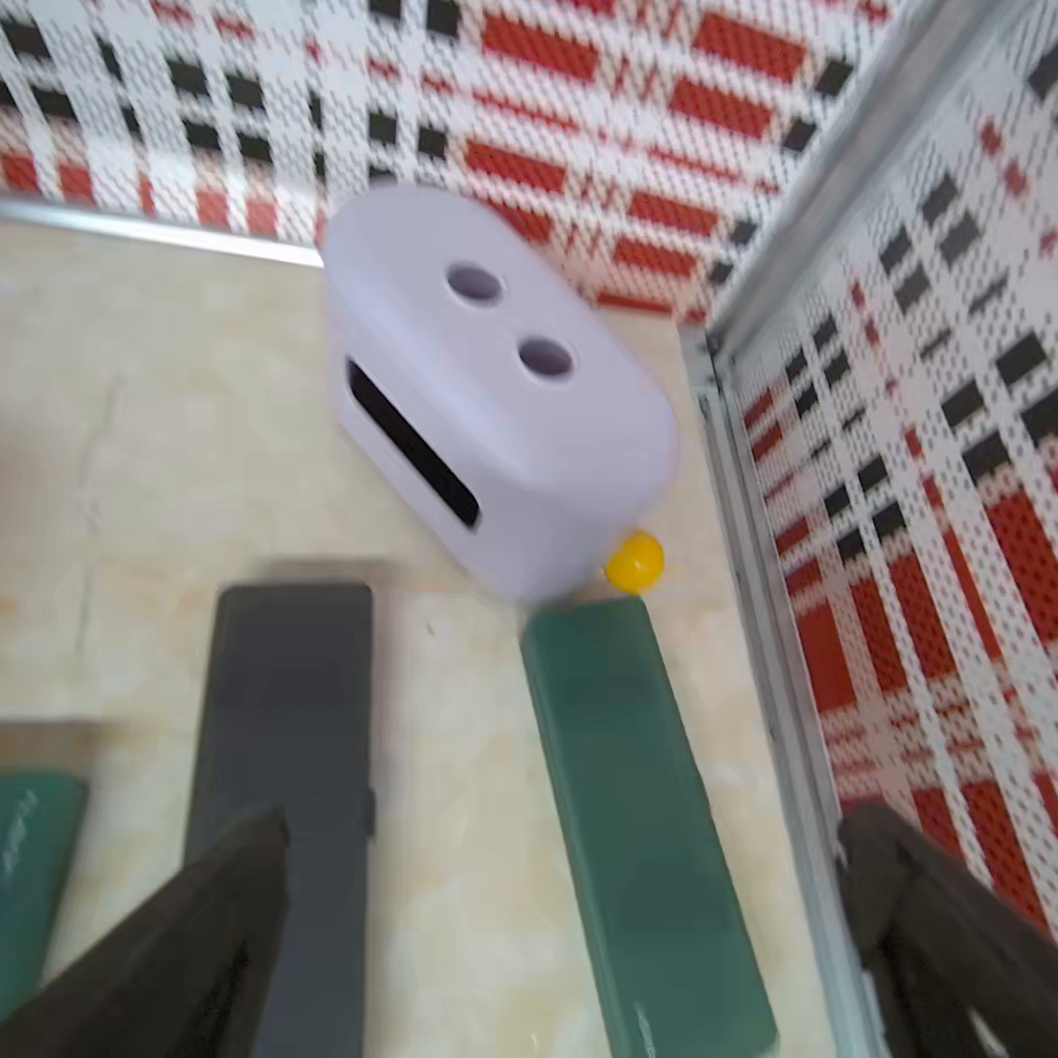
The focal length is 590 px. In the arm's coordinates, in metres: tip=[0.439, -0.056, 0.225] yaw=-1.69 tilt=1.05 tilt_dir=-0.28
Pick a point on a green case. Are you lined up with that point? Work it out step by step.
Green case: pixel (685, 1001)
Spot straight below the gripper: (434, 900)
Error right in the picture ≈ 0.110 m
Error up in the picture ≈ -0.033 m
Picture right, in the arm's axes = (cos(yaw), sin(yaw)) = (cos(-1.69), sin(-1.69)) = (-0.119, -0.993)
Picture up, in the arm's axes = (-sin(yaw), cos(yaw)) = (0.993, -0.119)
Move = error right × picture right + error up × picture up = 0.110 × (-0.119, -0.993) + (-0.033) × (0.993, -0.119) = (-0.046, -0.105) m
Goal = tip + move = (0.439, -0.056) + (-0.046, -0.105) = (0.393, -0.161) m
Distance to move = √((-0.046)² + (-0.105)²) = 0.115 m
Lined up (within 0.02 m)? 0.115 ≥ 0.02, so no
